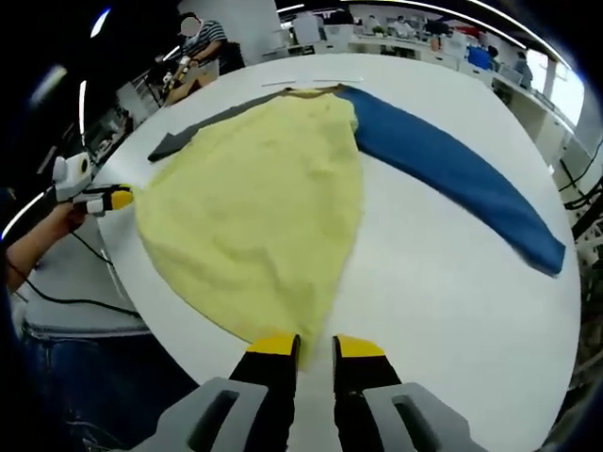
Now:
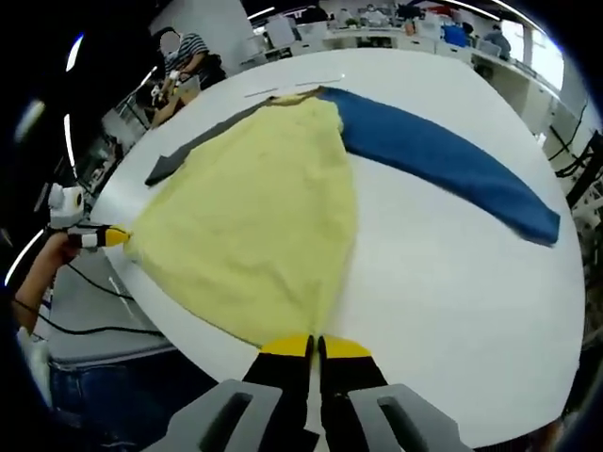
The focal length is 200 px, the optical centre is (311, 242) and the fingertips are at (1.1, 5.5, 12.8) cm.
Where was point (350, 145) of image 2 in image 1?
[363, 145]
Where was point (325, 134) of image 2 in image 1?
[338, 129]
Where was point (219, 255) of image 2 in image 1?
[214, 238]
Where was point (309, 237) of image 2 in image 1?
[306, 232]
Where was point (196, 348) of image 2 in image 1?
[173, 336]
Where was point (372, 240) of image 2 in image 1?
[375, 240]
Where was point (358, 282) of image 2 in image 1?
[356, 280]
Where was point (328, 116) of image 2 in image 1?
[343, 113]
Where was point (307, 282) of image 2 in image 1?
[301, 277]
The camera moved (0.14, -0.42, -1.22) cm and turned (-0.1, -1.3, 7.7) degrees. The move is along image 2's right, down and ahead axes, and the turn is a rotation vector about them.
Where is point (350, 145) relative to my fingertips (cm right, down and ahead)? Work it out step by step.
Same point in image 1: (363, 145)
Lens distortion: too large to triangulate
Depth by eye ≈ 21.5 cm
Right of the camera ≈ 4.7 cm
Down from the camera ≈ -11.5 cm
Offset = (right, down, depth) - fingertips = (4.7, -11.5, 21.5) - (1.1, 5.5, 12.8) = (3.6, -17.0, 8.7) cm
Between the fingers? no
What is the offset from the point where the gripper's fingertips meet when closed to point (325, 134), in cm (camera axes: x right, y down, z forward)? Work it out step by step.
Same point in image 1: (338, 129)
Lens distortion: too large to triangulate
Depth by eye ≈ 22.9 cm
Right of the camera ≈ 1.8 cm
Down from the camera ≈ -13.9 cm
Offset = (right, down, depth) - fingertips = (1.8, -13.9, 22.9) - (1.1, 5.5, 12.8) = (0.7, -19.4, 10.1) cm
Between the fingers? no
